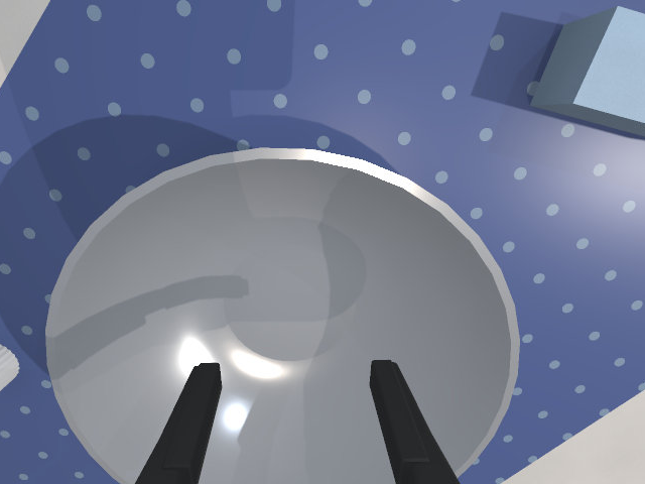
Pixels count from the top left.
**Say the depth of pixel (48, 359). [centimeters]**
11.8 cm

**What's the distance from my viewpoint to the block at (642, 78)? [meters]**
0.132 m

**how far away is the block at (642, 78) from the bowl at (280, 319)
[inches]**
6.9 in

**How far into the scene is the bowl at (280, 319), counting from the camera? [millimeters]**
183 mm

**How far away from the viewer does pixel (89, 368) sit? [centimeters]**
13.5 cm

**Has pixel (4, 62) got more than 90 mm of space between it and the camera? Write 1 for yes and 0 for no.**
1

